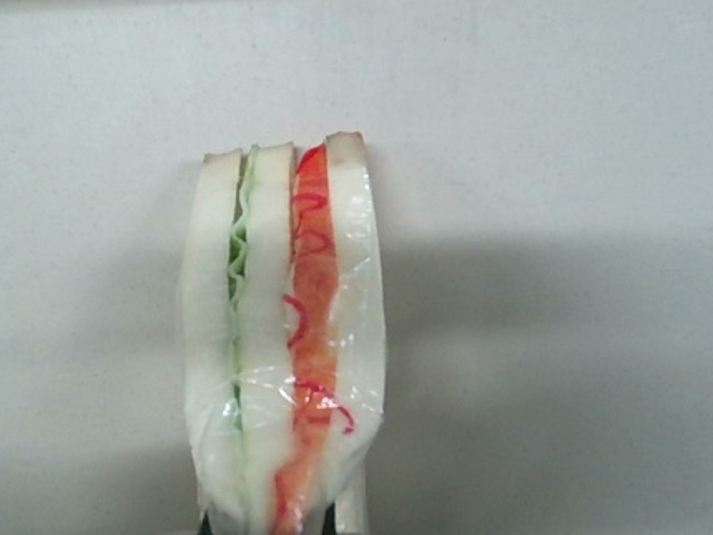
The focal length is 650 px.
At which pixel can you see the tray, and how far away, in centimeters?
(624, 225), 21.2 centimeters

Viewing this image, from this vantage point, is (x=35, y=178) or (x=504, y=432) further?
(x=504, y=432)

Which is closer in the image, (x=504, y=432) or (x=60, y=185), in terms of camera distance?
(x=60, y=185)

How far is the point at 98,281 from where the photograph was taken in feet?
0.662

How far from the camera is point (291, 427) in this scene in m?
0.131

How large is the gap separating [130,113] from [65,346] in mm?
77

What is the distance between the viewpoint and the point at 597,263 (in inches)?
8.42

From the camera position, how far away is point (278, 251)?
0.155 m

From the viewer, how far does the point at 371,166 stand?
0.664 ft

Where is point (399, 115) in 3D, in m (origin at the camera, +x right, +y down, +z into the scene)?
(0.013, -0.046, 0.201)

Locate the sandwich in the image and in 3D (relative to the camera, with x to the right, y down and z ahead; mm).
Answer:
(288,341), at (-15, 16, 142)

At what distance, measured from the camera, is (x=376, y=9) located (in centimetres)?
19.5

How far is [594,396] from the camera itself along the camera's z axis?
22.2 cm

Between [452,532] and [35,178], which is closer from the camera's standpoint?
[35,178]

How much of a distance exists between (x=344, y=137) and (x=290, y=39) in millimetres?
36

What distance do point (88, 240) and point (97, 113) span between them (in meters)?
0.039

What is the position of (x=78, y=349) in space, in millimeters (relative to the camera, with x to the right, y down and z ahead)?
(-91, 27, 205)

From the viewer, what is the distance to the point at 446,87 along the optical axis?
200 mm

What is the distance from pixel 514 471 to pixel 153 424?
0.126m
